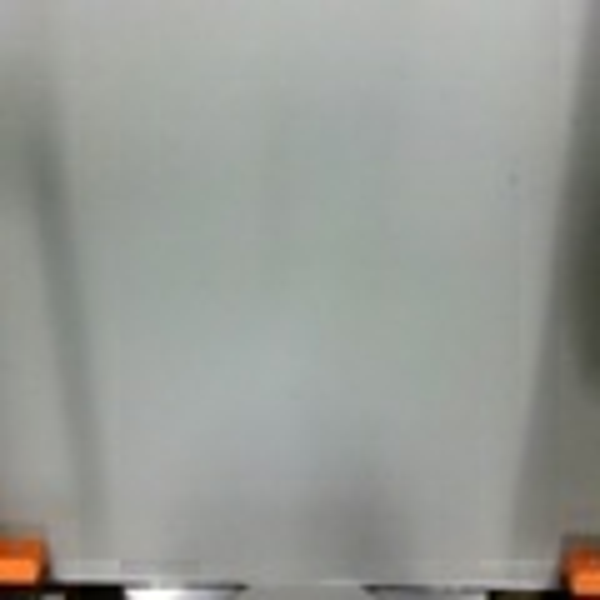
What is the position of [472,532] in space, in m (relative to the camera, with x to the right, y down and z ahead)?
(0.075, 0.106, 0.386)

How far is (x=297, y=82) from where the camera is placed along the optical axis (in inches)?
11.72

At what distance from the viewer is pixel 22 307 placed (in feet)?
1.11

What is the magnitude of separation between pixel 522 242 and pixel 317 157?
0.309 feet

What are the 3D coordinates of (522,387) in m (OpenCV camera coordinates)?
(0.092, 0.030, 0.352)

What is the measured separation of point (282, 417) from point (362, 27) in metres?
0.17

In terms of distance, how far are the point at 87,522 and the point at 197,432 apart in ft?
0.26

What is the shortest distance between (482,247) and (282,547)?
0.19 metres

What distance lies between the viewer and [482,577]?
15.56 inches

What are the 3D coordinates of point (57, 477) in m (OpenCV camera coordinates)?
(-0.130, 0.075, 0.373)

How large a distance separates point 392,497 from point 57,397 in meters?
0.17

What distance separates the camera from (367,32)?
0.952 ft

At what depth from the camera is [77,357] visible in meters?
0.34

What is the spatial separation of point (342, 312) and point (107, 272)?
104 mm

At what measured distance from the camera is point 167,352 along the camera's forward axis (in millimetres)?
346

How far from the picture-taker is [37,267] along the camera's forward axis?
0.33m

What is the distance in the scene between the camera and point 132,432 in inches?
14.29

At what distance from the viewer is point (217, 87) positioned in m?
0.30
